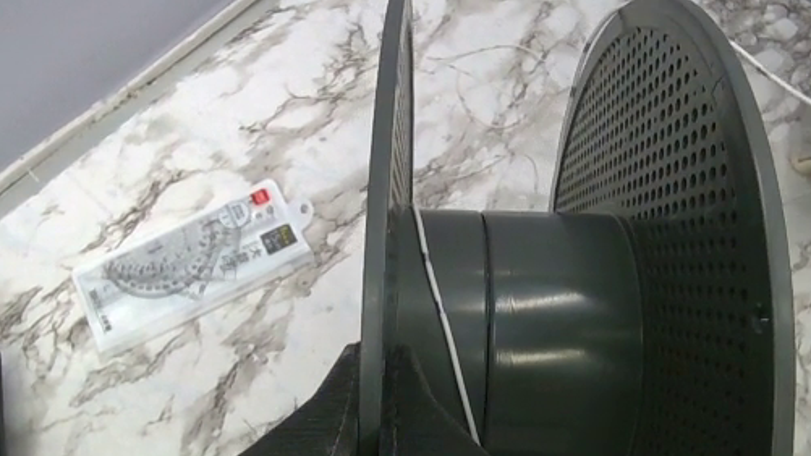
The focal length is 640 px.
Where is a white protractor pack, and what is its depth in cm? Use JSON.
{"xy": [195, 272], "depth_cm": 49.6}
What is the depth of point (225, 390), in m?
0.466
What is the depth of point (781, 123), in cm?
54.9
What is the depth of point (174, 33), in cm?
57.8
